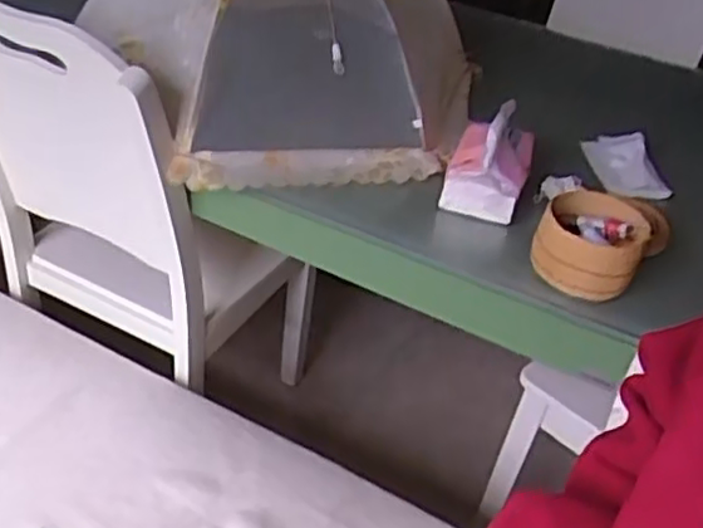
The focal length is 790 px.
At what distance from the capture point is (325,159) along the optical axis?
39.56 inches

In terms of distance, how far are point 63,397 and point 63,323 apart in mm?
207

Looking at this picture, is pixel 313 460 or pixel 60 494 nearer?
pixel 60 494

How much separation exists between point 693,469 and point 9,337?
3.724ft

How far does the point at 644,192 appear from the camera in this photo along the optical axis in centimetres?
107.5

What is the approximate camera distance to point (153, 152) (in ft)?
3.241

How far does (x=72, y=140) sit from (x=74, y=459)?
423 millimetres

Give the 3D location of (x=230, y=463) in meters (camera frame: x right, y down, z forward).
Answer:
(-0.162, 0.266, 1.058)

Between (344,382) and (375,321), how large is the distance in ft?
0.527

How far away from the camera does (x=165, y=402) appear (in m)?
1.146

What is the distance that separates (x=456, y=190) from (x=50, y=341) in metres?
0.699

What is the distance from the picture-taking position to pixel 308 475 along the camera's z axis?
3.548 feet

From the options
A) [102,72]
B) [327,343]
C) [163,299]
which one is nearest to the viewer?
[102,72]

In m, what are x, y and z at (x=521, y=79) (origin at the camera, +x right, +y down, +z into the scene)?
(0.293, -0.318, 1.378)

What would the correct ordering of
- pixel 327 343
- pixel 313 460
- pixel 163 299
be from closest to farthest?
pixel 313 460 < pixel 163 299 < pixel 327 343

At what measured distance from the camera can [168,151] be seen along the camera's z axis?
994mm

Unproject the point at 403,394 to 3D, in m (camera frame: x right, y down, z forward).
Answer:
(0.113, 0.282, 1.725)

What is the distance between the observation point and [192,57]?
994 mm

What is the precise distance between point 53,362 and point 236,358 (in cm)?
47.4

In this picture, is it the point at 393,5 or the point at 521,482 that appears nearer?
the point at 393,5

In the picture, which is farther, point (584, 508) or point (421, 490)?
point (421, 490)

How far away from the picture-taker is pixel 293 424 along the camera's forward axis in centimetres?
165.2

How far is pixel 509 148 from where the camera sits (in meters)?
0.999
